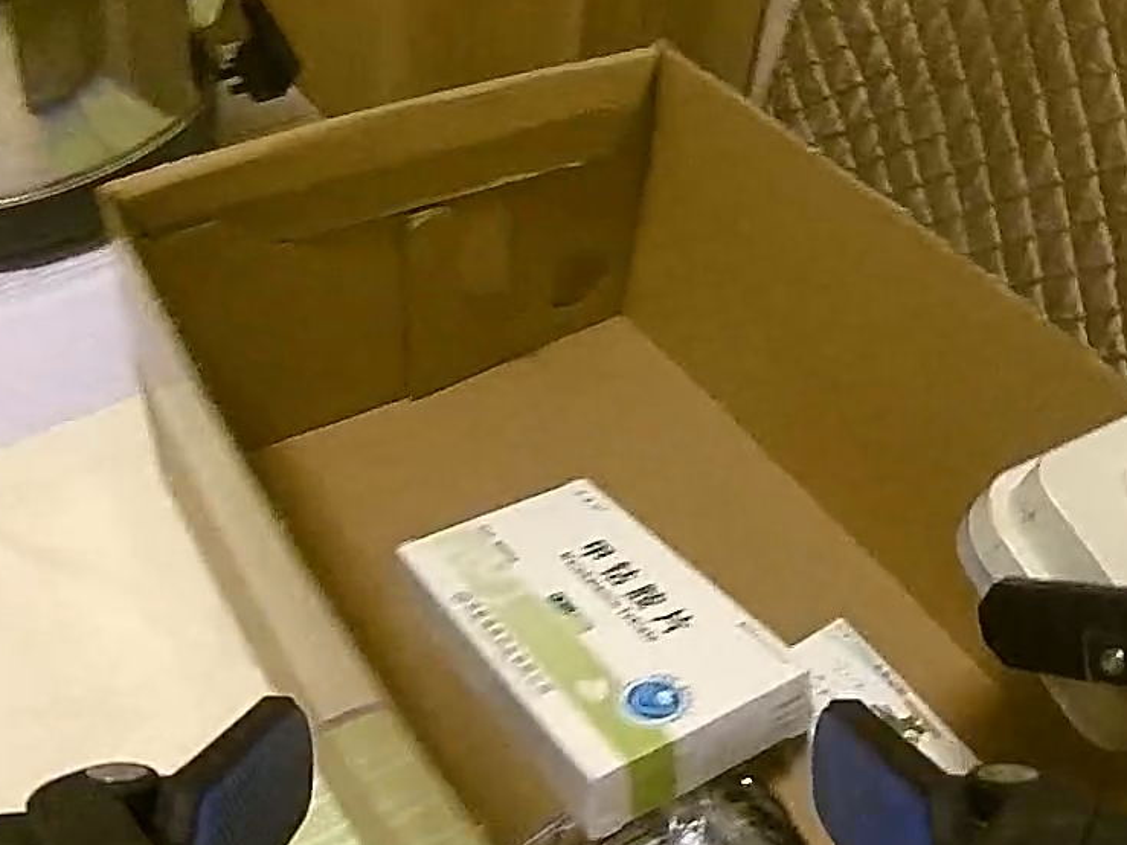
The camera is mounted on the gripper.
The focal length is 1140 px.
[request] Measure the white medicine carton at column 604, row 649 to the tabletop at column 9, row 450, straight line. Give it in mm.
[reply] About 233 mm
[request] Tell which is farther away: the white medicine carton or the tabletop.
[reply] The tabletop
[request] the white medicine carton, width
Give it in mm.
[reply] About 73 mm
